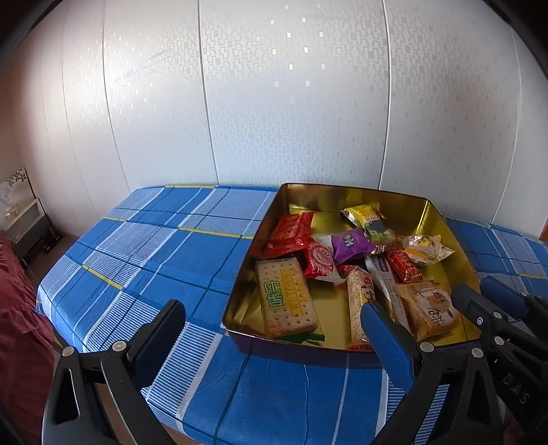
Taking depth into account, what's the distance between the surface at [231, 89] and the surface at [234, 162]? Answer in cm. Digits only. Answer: 17.8
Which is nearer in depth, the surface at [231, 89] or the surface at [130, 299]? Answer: surface at [130, 299]
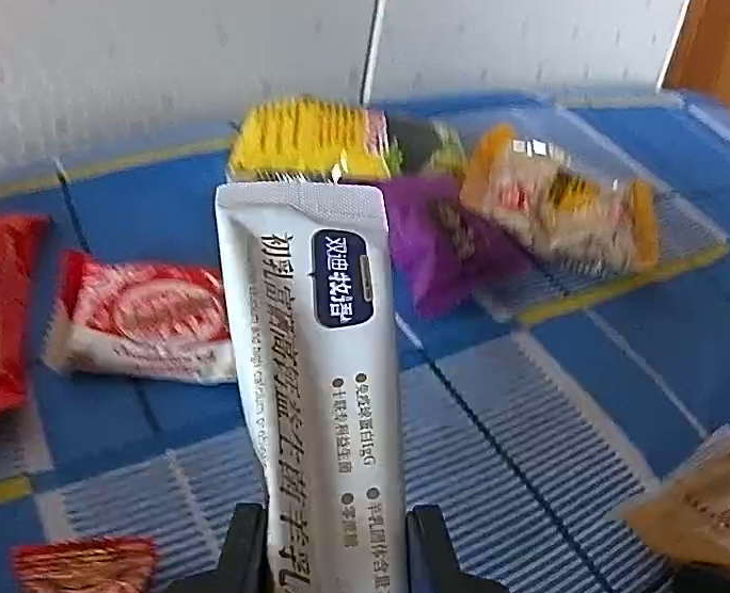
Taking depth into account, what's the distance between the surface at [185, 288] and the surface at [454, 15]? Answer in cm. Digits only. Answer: 31.2
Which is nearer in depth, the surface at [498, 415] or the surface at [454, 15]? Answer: surface at [498, 415]
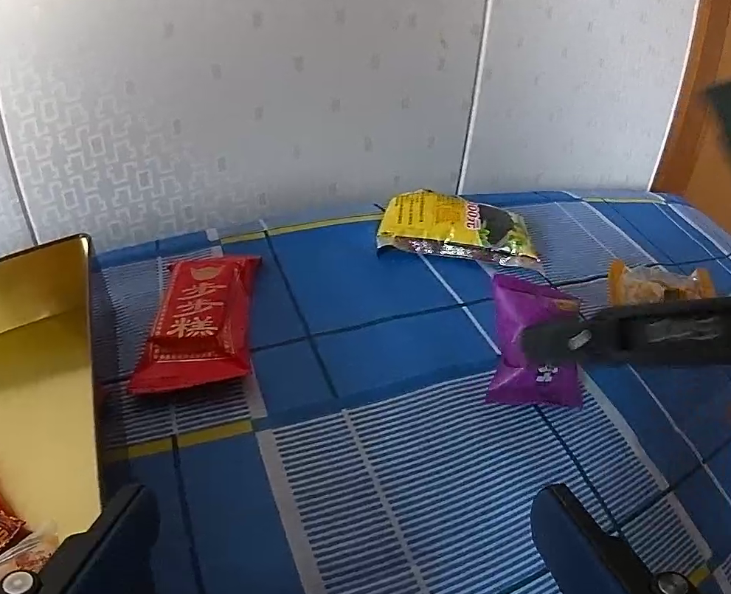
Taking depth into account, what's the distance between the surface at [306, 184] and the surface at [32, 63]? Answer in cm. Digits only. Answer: 25.0
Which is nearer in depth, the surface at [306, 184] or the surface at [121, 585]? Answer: surface at [121, 585]
